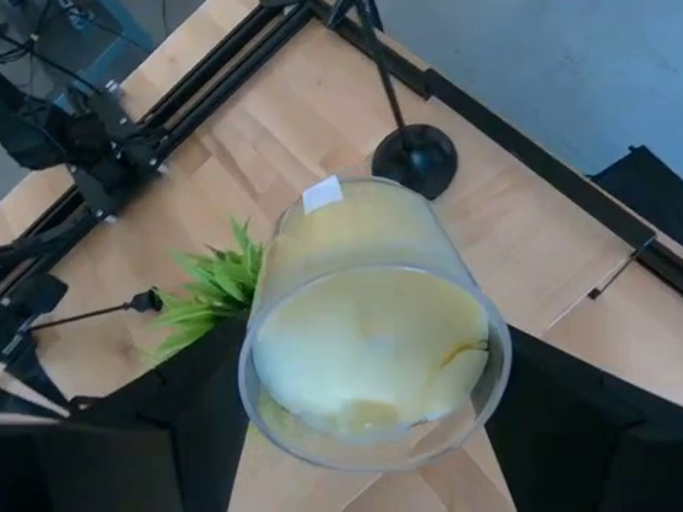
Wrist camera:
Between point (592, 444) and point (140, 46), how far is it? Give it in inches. 84.5in
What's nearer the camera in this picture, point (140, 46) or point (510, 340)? point (510, 340)
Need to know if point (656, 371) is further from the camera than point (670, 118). no
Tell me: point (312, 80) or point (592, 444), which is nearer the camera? point (592, 444)
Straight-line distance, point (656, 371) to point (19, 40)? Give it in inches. 102.4in
